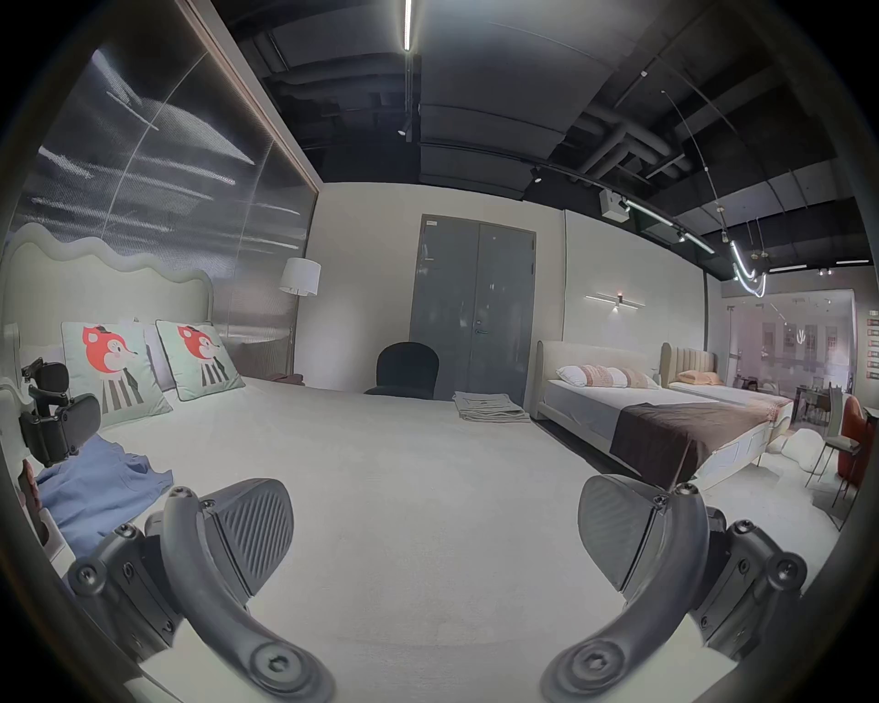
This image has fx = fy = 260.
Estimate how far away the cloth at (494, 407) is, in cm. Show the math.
Actual size ~ 29.7 cm
Opposite edges: (456, 405), (522, 409)
Size in the image = sqrt((522 - 456)**2 + (409 - 405)**2) = 66 px
Depth = focal length * actual size / size in the image = 260 * 29.7 / 66 = 117.0 cm
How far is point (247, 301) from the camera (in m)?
1.785
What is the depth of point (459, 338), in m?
2.928
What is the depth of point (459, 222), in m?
2.850
